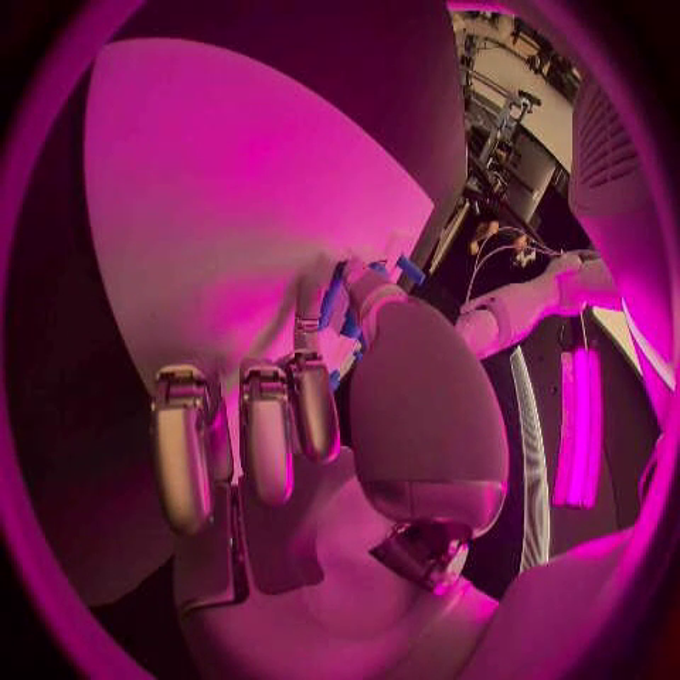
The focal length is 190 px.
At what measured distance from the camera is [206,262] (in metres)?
0.063

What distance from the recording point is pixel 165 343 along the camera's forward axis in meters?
0.062

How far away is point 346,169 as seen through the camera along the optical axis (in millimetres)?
91

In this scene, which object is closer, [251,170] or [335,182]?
[251,170]

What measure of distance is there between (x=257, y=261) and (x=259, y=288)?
14 millimetres

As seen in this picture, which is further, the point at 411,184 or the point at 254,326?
the point at 411,184

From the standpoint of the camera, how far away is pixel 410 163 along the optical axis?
0.452ft

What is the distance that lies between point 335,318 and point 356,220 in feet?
0.222

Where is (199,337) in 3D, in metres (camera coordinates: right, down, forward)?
(-0.065, -0.001, 0.077)

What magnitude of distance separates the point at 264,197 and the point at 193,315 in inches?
1.99

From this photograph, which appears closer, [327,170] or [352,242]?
[327,170]

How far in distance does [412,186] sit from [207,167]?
0.197 meters

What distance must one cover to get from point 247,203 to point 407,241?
0.253 metres

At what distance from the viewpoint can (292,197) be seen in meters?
0.078

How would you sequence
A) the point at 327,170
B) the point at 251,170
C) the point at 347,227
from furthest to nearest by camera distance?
the point at 347,227 > the point at 327,170 > the point at 251,170

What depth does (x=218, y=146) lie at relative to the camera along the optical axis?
0.138 ft

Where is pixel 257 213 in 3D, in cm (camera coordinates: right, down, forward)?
(-3.3, -4.2, 6.9)

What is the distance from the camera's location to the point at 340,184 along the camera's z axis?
96 millimetres

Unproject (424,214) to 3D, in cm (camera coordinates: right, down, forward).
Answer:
(14.2, -16.0, 26.0)

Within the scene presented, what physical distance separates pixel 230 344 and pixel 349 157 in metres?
0.107

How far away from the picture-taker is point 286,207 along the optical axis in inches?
3.12

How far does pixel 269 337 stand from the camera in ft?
0.418

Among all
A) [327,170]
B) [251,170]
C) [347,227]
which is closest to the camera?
[251,170]
